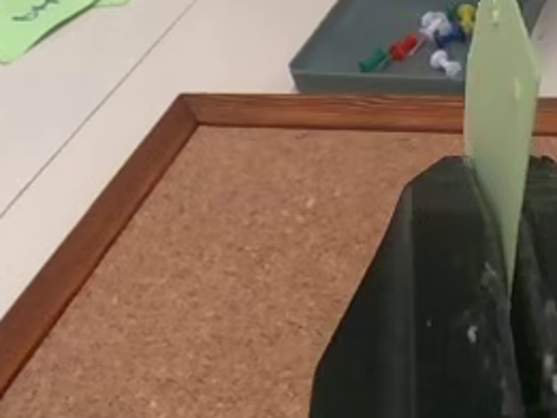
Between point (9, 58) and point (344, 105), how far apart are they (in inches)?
9.16

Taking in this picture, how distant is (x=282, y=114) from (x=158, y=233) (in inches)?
2.52

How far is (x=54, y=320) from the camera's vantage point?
271mm

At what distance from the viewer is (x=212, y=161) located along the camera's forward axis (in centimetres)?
30.8

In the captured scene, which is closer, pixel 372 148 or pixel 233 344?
pixel 233 344

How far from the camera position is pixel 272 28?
0.401m

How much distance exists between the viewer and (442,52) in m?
0.322

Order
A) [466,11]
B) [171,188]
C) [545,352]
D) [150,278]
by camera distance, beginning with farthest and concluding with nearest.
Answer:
[466,11] > [171,188] > [150,278] > [545,352]

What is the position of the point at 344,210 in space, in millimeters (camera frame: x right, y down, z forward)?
(21, 0, 266)

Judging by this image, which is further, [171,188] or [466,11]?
[466,11]

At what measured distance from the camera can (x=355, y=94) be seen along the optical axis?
30.4cm

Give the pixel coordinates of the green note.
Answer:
[500, 73]

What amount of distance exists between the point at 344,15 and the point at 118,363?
189mm

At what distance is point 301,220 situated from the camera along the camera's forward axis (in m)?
0.268

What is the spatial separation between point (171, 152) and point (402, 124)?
0.087 m

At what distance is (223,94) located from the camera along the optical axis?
333mm

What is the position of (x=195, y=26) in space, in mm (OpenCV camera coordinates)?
(-42, -93, 429)

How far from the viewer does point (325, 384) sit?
6.6 centimetres
